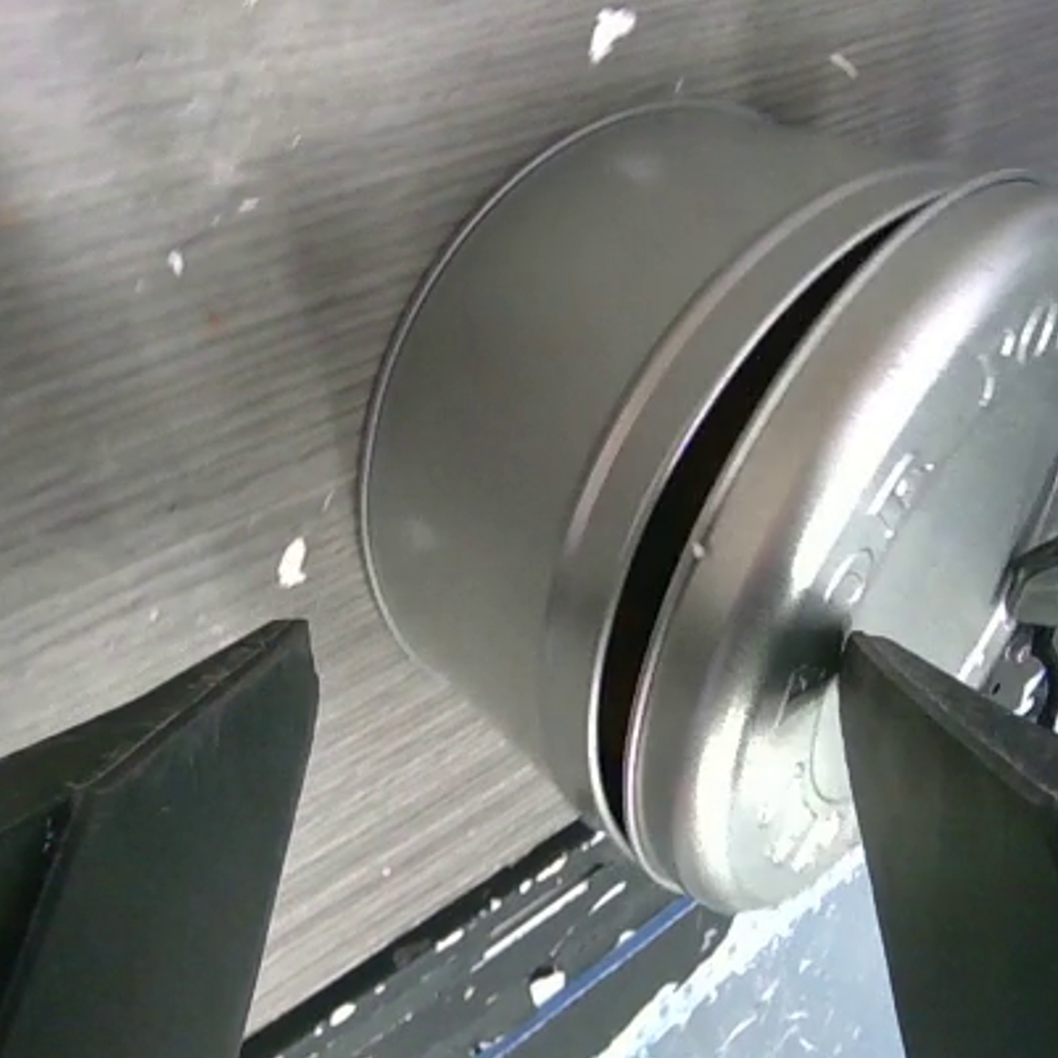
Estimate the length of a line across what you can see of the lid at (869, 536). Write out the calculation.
Actual size ~ 12.1 cm
Endpoints: (699, 896), (1036, 186)
Size in pixels = sqrt((1036 - 699)**2 + (896 - 186)**2) = 786 px
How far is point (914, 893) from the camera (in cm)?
11.5
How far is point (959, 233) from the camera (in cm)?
14.4
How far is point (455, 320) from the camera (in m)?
0.168
